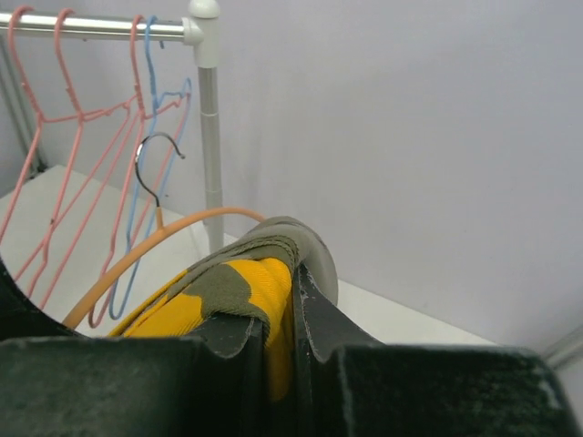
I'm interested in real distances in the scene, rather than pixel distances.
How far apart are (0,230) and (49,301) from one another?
189 mm

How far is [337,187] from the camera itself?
0.628m

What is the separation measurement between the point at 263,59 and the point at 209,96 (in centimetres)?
17.7

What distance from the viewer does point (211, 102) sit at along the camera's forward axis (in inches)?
15.93

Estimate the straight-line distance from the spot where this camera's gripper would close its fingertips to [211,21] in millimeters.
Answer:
297

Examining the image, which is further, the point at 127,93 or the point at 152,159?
the point at 152,159

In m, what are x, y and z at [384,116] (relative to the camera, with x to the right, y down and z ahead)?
(0.138, -0.156, 0.524)

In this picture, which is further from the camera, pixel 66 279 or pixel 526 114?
pixel 66 279

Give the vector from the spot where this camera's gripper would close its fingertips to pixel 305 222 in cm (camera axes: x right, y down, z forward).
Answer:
(3.2, -1.8, 55.4)

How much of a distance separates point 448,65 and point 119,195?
2.318 ft

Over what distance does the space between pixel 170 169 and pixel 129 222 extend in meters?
0.138

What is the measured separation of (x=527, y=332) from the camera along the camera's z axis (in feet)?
2.259

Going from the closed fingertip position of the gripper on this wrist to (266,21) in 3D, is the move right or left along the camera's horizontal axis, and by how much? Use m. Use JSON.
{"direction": "left", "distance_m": 0.031}

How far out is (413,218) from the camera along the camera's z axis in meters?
0.617

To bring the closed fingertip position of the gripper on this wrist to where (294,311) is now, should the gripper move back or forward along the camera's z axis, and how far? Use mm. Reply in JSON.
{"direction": "back", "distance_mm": 55}

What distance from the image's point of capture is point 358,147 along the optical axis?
56.9 centimetres

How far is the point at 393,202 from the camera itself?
0.609 m

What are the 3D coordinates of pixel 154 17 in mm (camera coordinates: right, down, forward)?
(-130, -194, 336)

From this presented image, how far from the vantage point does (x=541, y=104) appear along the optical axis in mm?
450

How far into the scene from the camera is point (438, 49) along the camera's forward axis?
45.0cm

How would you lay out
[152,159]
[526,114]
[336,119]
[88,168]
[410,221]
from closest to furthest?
[526,114] < [336,119] < [410,221] < [152,159] < [88,168]

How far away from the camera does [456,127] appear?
0.501m

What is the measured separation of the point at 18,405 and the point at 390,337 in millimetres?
722

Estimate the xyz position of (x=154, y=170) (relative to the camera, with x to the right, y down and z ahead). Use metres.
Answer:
(-0.290, -0.108, 0.752)

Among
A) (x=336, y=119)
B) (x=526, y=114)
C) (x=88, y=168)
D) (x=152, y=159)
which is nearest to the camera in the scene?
(x=526, y=114)

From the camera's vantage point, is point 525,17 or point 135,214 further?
point 135,214

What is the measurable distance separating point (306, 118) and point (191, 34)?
25.6cm
